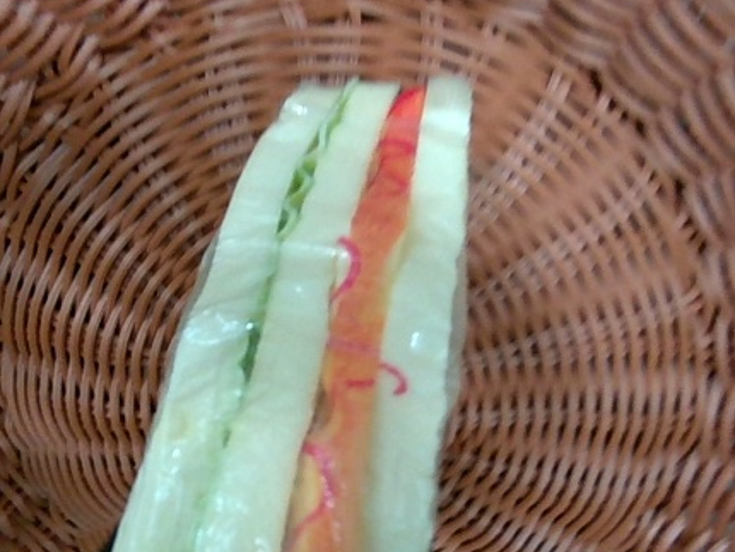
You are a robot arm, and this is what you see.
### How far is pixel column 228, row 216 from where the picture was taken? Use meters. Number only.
0.137

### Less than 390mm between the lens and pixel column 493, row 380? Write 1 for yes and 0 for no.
1

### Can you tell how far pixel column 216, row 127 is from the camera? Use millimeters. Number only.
186

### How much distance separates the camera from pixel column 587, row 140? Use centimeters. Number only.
18.2

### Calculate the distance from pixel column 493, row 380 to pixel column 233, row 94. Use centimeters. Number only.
11.0

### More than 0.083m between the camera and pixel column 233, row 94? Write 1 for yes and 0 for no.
1

